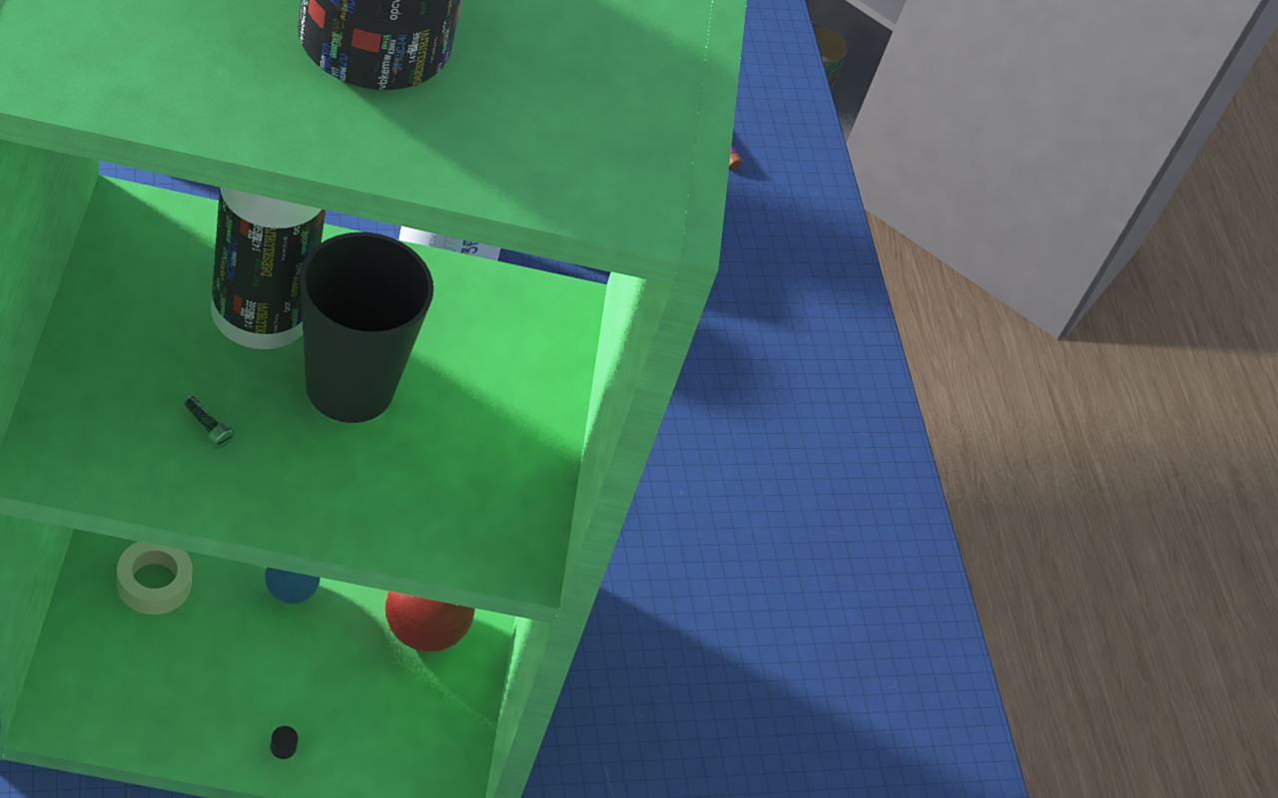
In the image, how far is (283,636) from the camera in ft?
4.936

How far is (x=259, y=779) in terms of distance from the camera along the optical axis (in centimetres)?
143.6

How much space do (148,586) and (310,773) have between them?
187 millimetres

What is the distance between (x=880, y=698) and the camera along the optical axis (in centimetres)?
159.9

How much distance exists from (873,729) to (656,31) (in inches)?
28.21

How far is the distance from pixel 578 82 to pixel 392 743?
2.068 ft

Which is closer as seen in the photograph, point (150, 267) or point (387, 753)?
point (150, 267)

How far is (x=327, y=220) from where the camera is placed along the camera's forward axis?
1.764 m

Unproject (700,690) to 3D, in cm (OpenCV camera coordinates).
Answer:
(4.6, 22.0, 157.1)

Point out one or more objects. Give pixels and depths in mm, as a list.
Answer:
- cup (360, 300): 1238 mm

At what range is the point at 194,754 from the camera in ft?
4.715

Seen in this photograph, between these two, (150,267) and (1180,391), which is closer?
(150,267)

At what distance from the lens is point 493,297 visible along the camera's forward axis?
1322 mm

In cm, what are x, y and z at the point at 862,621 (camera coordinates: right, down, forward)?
(17.5, 17.5, 163.7)

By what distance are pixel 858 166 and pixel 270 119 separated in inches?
89.26

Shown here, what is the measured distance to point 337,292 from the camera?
122.7 cm

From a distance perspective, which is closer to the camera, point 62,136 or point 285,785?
point 62,136

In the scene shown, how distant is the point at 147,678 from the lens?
146.3 centimetres
